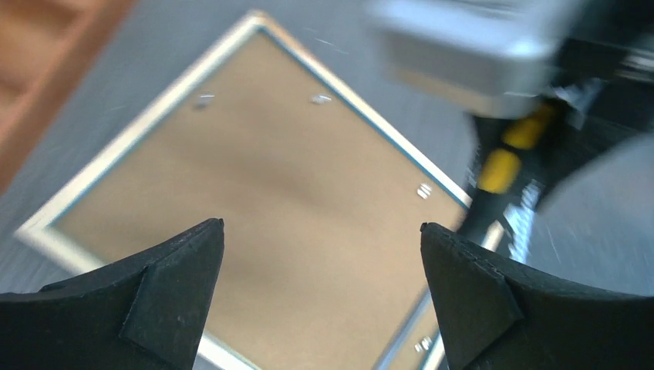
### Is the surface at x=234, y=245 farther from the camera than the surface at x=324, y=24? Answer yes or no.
no

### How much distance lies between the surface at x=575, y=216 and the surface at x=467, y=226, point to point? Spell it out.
fifty centimetres

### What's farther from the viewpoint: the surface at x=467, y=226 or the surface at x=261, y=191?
the surface at x=261, y=191

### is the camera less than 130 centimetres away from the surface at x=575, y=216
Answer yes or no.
yes

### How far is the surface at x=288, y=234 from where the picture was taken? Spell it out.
thirty-eight centimetres

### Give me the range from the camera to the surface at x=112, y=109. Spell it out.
thirty-five centimetres

